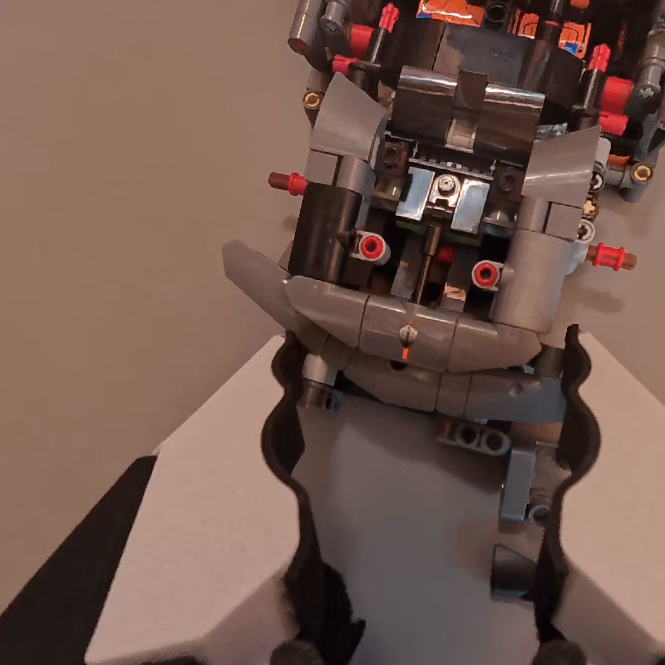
**Question:** Let me know the depth of the spot at pixel (557,361). Round it.
**Answer:** 5 inches

**Question:** Let me know the depth of the spot at pixel (69,306). Round it.
**Answer:** 8 inches

**Question:** Let me know the depth of the spot at pixel (638,44). Round it.
**Answer:** 6 inches

**Question:** Let me know the depth of the spot at pixel (217,530). Round it.
**Answer:** 3 inches

**Question:** For the log: distance between the spot at pixel (638,44) and the spot at pixel (557,361)? Round it.
**Answer:** 4 inches

**Question:** how far away is the spot at pixel (217,530) from the spot at pixel (69,306)
Round it.
**Answer:** 6 inches

